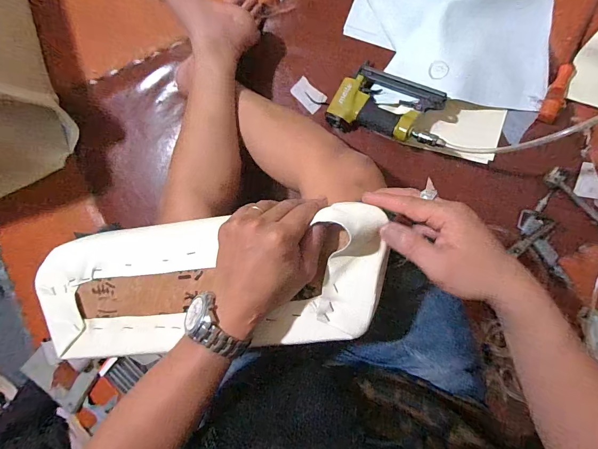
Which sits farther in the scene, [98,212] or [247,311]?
[98,212]

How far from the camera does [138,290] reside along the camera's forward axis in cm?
38.9

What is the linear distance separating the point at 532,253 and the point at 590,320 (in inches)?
6.20

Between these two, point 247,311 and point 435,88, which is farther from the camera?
point 435,88

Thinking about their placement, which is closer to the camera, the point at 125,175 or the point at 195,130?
the point at 195,130

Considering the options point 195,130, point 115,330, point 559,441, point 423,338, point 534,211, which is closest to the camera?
point 559,441

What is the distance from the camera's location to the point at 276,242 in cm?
30.0

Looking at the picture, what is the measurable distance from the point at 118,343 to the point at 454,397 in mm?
410

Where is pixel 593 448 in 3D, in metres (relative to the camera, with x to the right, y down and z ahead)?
(0.249, 0.189, 0.288)

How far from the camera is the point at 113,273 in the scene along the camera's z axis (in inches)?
15.27

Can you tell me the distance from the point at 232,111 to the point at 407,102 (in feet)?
1.081

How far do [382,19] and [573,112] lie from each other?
397 mm

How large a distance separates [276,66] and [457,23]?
34.9cm

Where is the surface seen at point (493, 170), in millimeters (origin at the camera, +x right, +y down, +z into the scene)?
(374, -103, 657)

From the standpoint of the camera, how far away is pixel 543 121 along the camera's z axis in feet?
2.105

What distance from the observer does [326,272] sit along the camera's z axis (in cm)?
35.2

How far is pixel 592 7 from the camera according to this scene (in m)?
0.629

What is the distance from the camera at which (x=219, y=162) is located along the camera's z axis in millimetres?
589

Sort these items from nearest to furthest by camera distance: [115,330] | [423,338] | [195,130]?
[115,330] → [423,338] → [195,130]

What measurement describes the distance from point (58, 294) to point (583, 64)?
0.905 m

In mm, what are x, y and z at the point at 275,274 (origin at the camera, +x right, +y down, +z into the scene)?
(-21, 45, 307)

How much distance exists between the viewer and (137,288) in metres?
0.389

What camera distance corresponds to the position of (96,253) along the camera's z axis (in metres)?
0.389
